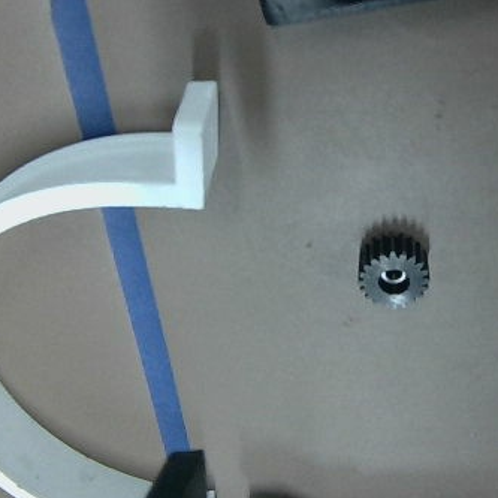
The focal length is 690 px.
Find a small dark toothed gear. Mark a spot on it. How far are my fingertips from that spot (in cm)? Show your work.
Where the fingertips would meet: pixel (407, 465), depth ≈ 16.0 cm
Small dark toothed gear: pixel (395, 266), depth ≈ 20.4 cm
Forward = object depth − fingertip depth = 20.4 − 16.0 = 4.4 cm
Right of the fingertips ≈ 0.0 cm
Down from the fingertips ≈ -4.3 cm
Total distance = √(forward² + right² + down²) = √(4.4² + 0.0² + (-4.3)²) = 6.2 cm
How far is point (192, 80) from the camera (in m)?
0.185
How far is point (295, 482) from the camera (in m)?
0.274
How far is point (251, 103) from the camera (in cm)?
18.8
